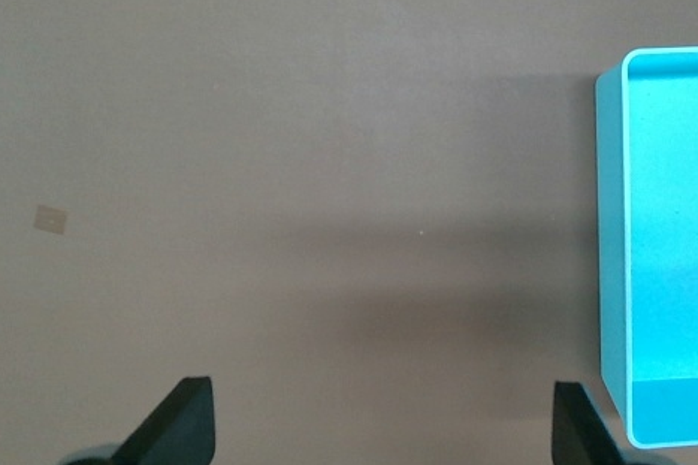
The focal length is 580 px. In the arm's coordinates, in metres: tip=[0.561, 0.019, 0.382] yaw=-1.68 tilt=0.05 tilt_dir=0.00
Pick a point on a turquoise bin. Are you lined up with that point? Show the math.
Turquoise bin: at (615, 274)
Going straight down, the gripper lands at: (413, 220)
Error right in the image ≈ 0.170 m
Error up in the image ≈ -0.041 m
Image right, in the arm's axes = (cos(yaw), sin(yaw)) = (cos(-1.68), sin(-1.68)) = (-0.109, -0.994)
Image up, in the arm's axes = (-sin(yaw), cos(yaw)) = (0.994, -0.109)
Move = error right × image right + error up × image up = 0.170 × (-0.109, -0.994) + (-0.041) × (0.994, -0.109) = (-0.059, -0.165) m
Target = tip + move = (0.561, 0.019) + (-0.059, -0.165) = (0.502, -0.146) m
Distance to move = √((-0.059)² + (-0.165)²) = 0.175 m
Lined up (within 0.02 m)? 0.175 ≥ 0.02, so no
